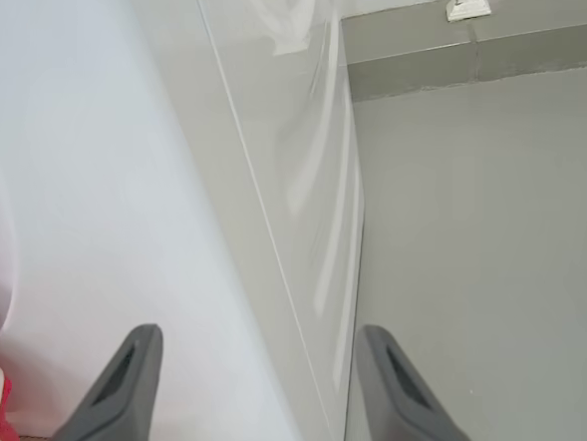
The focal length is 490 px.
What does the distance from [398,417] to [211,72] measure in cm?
16.5

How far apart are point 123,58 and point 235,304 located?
11.9 centimetres

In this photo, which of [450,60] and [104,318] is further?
[450,60]

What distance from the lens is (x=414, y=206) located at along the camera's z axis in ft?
2.510

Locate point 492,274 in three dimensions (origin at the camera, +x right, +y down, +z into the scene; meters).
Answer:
(0.245, 0.069, 0.627)

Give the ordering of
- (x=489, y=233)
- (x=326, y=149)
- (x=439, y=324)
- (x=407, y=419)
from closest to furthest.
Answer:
1. (x=407, y=419)
2. (x=326, y=149)
3. (x=439, y=324)
4. (x=489, y=233)

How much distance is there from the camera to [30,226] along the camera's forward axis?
0.215 m

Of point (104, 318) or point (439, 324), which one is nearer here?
point (104, 318)

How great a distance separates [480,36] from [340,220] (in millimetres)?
656

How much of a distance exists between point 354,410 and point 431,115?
0.643 m

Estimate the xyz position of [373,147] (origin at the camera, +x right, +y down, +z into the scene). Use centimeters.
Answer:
(13.9, -12.8, 92.5)

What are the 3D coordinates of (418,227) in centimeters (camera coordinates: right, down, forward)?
(17.5, 1.3, 72.3)

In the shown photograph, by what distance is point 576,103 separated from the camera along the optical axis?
900 millimetres

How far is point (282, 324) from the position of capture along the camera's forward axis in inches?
11.24

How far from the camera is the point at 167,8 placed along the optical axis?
0.576ft

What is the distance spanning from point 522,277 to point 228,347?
1.564 feet

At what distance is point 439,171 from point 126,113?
2.336ft

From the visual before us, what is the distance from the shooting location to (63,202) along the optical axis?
20.3 centimetres

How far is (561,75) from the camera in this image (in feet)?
3.237

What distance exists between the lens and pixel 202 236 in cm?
20.6

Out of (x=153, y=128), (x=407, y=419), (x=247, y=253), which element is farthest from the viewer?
(x=247, y=253)

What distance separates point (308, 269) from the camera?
1.170 ft

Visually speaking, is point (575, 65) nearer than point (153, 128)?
No
